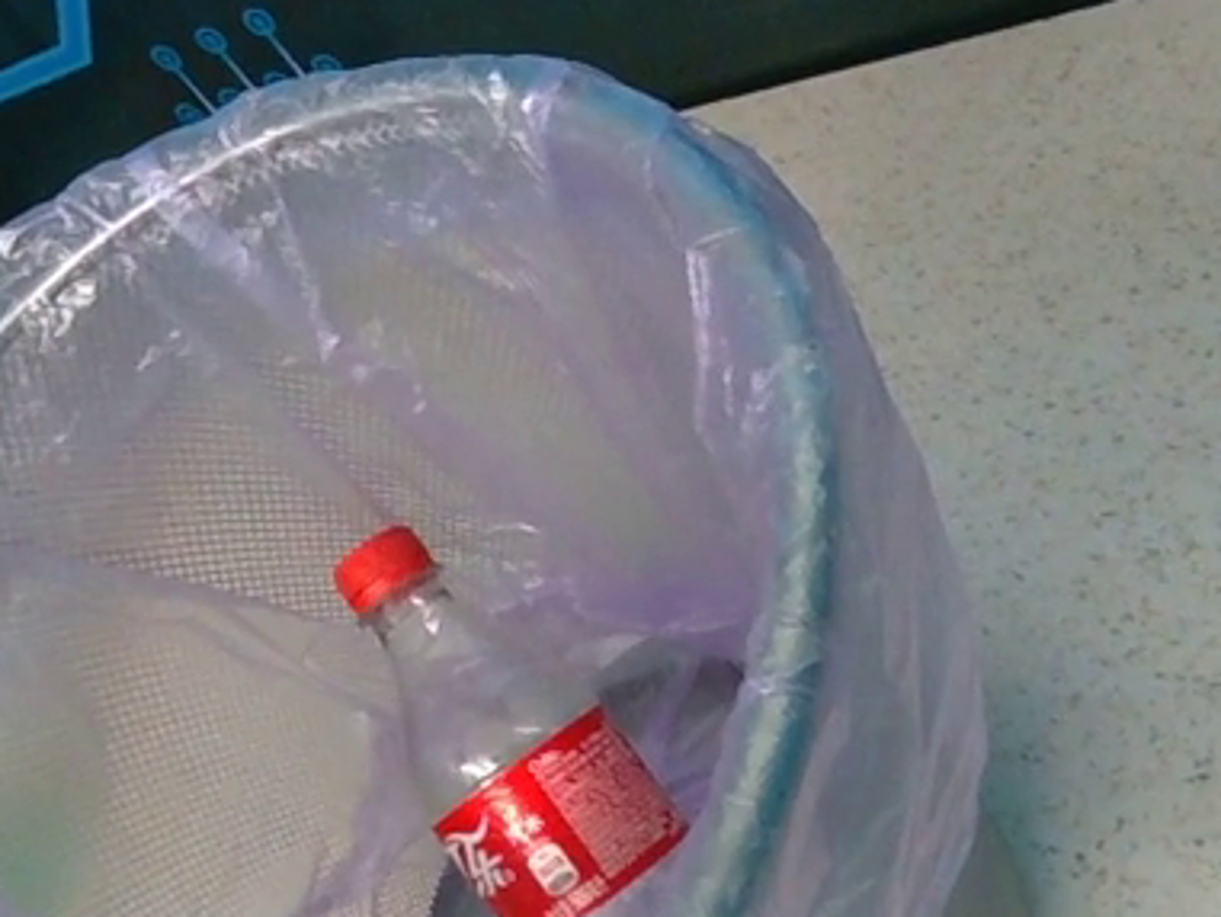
Operator: Tell me the distance from the viewpoint to the red label at pixel x=575, y=822. [inches]
Robot: 13.6
Operator: Tell me if the red label at pixel x=575, y=822 would slide into a 4 in opening without touching the sides.
Robot: Yes
